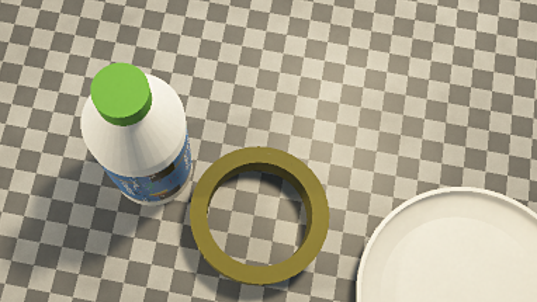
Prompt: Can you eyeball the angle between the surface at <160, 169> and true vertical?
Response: 1°.

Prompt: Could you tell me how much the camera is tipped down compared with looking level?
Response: 72°.

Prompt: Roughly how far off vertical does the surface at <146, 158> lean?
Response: 31°.

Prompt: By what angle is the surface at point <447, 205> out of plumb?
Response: 67°.

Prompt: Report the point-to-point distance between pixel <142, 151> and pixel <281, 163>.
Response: 13.0 centimetres.

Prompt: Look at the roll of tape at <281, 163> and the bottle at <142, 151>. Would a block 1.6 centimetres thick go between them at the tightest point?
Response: No.

